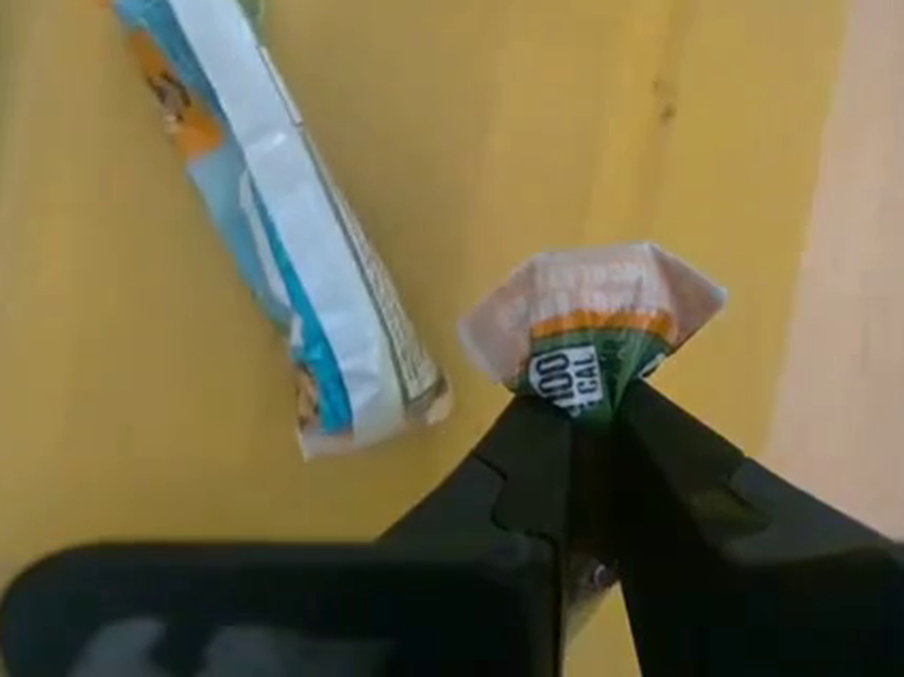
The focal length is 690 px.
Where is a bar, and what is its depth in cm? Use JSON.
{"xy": [595, 317], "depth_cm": 9.2}
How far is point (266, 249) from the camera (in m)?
0.16
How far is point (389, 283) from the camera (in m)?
0.17
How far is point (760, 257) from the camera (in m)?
0.20
